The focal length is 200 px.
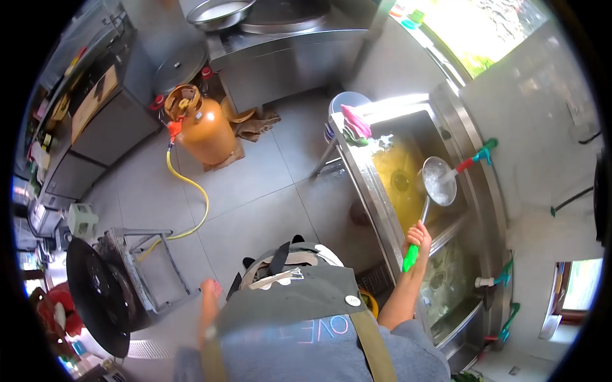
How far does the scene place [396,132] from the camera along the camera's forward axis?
0.810m

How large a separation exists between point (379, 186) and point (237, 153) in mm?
1019

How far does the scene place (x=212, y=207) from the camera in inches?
43.57

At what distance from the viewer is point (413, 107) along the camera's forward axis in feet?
2.328

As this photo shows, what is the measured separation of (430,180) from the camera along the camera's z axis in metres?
0.618

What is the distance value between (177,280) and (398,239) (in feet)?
4.180

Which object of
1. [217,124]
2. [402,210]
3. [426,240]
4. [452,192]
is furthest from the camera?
[217,124]

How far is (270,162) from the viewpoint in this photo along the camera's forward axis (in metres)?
1.290

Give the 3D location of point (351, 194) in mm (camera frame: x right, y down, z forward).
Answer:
(285, -16, 1361)

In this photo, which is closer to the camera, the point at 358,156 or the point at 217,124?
the point at 358,156

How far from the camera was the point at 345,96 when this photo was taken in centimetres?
111.6

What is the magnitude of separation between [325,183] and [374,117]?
776 millimetres

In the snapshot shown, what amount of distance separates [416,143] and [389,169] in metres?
0.190

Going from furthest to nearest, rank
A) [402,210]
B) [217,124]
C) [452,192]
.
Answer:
[217,124] → [402,210] → [452,192]

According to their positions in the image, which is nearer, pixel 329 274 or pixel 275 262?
pixel 329 274

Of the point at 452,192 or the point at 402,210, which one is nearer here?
the point at 452,192

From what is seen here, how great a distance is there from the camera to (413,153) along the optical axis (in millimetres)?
814

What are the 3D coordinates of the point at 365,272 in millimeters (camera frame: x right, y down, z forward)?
(395, 547, 1309)

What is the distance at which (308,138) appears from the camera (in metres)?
1.383

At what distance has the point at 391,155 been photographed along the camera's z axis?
81.6cm

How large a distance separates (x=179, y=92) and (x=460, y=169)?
4.073ft

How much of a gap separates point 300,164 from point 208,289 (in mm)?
1006

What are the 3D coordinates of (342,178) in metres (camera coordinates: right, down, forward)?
(0.224, -0.133, 1.402)
